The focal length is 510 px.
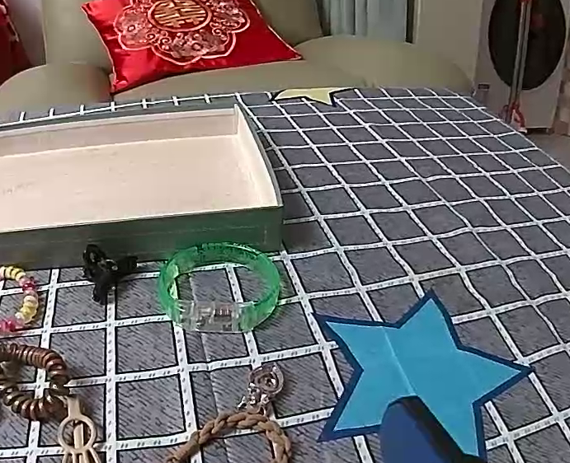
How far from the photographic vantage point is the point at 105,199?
0.398 meters

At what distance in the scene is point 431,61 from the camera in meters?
1.033

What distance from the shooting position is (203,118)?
50.5 cm

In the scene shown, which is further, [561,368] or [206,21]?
[206,21]

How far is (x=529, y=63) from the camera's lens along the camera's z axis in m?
1.890

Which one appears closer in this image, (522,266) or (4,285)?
(4,285)

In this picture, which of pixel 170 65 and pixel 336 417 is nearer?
pixel 336 417

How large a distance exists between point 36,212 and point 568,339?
409 millimetres

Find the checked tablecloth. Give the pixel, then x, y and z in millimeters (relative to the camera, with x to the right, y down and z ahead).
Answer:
[468,208], at (161, -21, 422)

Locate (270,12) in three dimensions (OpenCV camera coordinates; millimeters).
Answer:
(-15, -616, 1347)

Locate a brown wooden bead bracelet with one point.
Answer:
(27, 385)

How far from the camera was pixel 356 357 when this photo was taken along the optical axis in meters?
0.277

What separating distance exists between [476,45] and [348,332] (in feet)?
4.737

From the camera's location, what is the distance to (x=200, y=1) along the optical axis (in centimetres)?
111.7

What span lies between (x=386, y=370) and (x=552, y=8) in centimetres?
214.6

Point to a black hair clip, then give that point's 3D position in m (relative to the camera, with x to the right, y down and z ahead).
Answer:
(107, 267), at (-0.111, 0.022, 0.306)

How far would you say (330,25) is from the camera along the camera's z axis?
149.2cm

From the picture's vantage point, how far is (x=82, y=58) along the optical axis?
1189 millimetres

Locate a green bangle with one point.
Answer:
(221, 286)

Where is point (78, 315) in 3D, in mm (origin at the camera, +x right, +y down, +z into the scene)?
(-125, 52, 289)

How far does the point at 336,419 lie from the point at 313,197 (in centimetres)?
21.8
